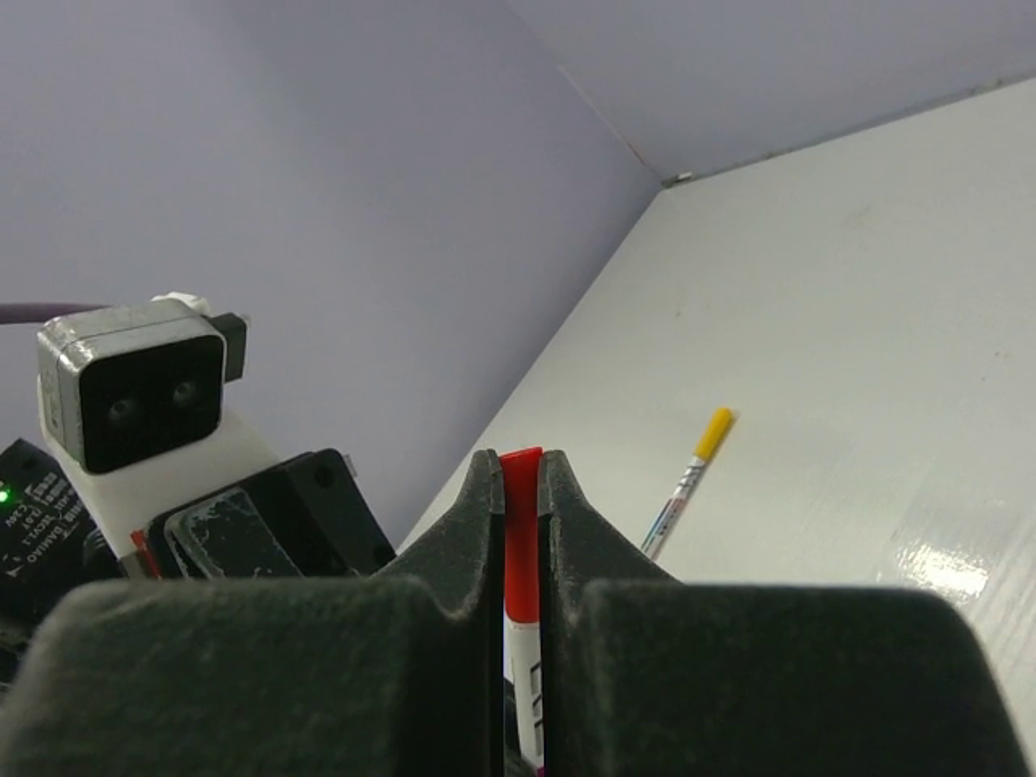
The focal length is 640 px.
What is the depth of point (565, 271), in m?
0.85
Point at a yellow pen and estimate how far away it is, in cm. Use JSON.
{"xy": [721, 421], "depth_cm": 45.4}
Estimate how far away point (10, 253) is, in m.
0.60
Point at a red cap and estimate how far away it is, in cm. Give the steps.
Pixel: (520, 465)
Edges: (521, 450), (521, 622)
Apparent size = 622 − 450 = 172 px
Real size ≈ 3.5 cm
Depth = focal length × real size / apparent size = 640 × 3.5 / 172 = 13.0 cm
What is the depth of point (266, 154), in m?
0.69
